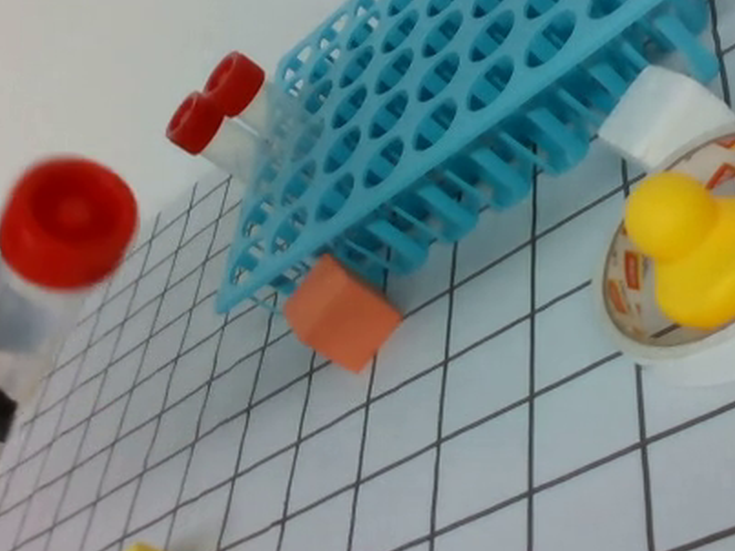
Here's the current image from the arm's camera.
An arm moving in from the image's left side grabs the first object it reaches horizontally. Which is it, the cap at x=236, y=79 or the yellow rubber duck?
the cap
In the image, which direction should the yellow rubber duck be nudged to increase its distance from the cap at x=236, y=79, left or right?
right
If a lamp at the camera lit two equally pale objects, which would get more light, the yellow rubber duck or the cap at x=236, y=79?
the yellow rubber duck
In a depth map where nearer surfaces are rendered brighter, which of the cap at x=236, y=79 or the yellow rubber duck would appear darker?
the cap
